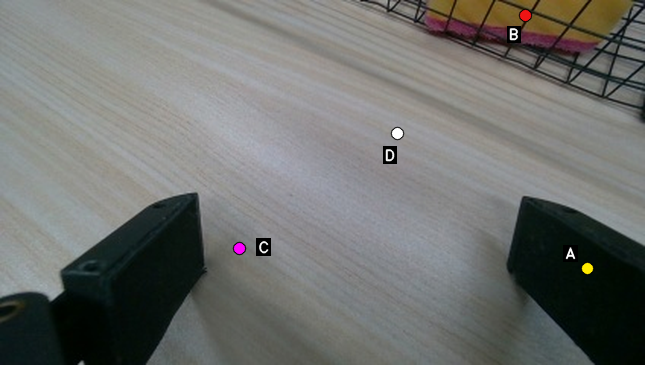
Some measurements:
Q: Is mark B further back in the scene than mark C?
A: yes
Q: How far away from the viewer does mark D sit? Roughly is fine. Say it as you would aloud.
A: five inches
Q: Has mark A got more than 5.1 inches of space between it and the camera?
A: no
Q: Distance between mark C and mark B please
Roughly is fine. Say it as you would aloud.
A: five inches
